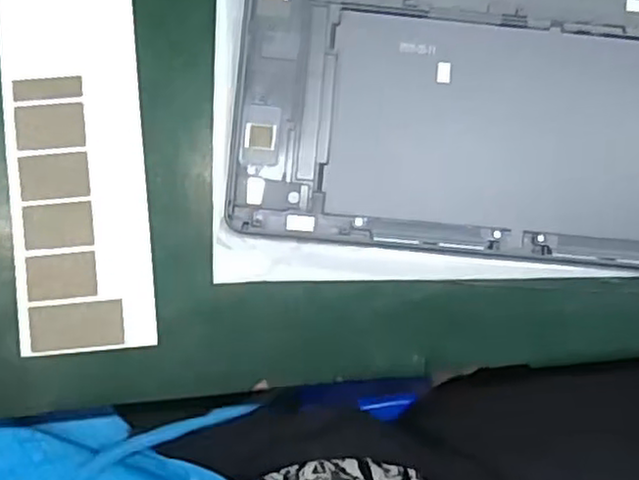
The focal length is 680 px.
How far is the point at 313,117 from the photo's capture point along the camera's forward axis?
0.299 metres

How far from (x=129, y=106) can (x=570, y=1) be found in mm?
203

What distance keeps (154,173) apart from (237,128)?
41 mm

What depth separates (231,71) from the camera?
0.970ft

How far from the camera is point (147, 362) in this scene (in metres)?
0.294

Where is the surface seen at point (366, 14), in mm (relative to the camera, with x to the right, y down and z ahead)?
(21, -101, 302)

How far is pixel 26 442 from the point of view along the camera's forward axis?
1.230 ft

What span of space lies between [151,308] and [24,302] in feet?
0.178

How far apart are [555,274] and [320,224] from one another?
0.105m

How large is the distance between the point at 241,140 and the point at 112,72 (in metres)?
0.065

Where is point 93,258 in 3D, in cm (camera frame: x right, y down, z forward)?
(-9.8, 0.8, 29.5)

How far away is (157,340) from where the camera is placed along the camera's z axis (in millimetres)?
294

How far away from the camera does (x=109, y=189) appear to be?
0.968 ft

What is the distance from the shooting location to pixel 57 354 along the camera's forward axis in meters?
0.291

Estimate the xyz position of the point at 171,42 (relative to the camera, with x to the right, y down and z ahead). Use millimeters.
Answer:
(-66, -87, 298)

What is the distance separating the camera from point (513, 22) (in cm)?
30.4

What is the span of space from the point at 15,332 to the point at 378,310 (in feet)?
0.515

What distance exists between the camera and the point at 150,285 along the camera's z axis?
29.5 centimetres
